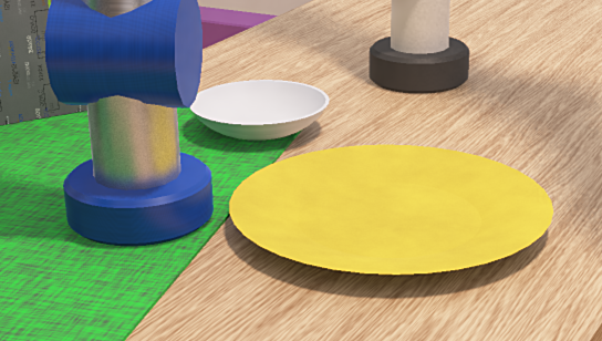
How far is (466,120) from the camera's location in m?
1.032

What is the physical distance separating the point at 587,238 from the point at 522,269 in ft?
0.230

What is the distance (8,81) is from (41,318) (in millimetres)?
381

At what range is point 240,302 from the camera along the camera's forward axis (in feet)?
2.361

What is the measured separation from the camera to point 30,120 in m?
1.045

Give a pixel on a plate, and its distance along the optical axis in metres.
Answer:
(391, 209), 0.840 metres

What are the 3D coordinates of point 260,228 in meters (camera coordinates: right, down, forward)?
(-0.028, 0.041, 0.791)

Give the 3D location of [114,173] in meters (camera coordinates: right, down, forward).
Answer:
(-0.131, 0.002, 0.795)

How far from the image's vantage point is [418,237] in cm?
79.5

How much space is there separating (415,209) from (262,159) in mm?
160

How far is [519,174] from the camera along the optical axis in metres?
0.865

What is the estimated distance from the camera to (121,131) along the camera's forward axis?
0.781 m

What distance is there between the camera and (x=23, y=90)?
103.3 cm

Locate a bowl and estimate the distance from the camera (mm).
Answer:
(259, 109), 1045 mm

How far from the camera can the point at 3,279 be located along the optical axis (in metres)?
0.749
